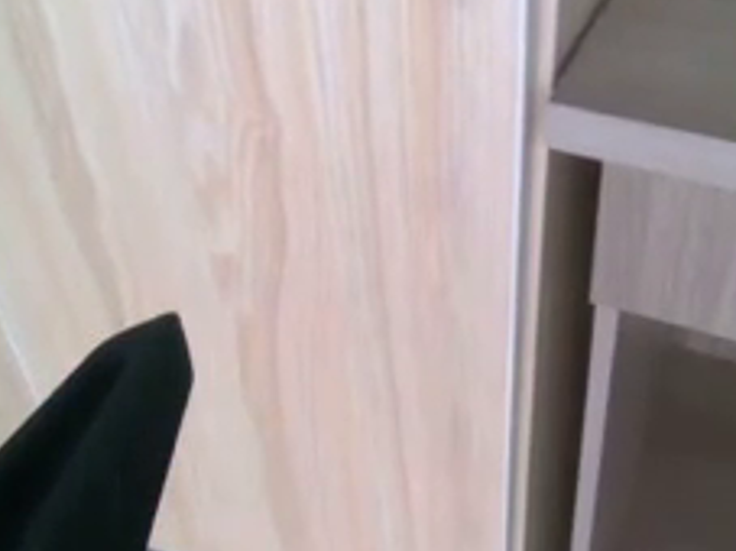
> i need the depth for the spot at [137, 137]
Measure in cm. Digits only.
70.1
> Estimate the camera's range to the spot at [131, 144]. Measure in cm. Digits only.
70.8
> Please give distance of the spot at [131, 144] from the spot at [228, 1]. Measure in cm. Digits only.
14.4
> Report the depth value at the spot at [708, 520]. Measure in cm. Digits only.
100.7
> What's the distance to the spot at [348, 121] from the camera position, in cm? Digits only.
62.0
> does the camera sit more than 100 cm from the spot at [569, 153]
Nope.
